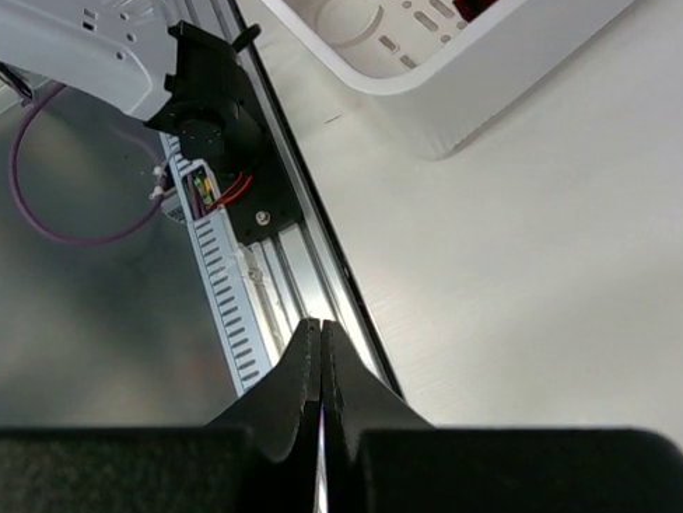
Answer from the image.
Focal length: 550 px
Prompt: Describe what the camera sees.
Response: Dark gripper fingers point into the view from the bottom, over a silvery work surface with a metal rail running diagonally across it. A black bracket with red wires and part of a white machine are at the upper left, next to a purple cable. A white bin is partly visible at the top right.

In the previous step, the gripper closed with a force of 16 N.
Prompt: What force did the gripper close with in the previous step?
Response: 16 N

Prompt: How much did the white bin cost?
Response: The photo can't tell me what the white bin cost.

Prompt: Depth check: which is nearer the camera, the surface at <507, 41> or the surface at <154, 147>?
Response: the surface at <507, 41>

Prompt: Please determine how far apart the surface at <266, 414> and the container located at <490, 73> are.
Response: around 35.0 centimeters

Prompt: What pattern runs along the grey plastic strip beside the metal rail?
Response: It has a row of short, dark, parallel slots along its length.

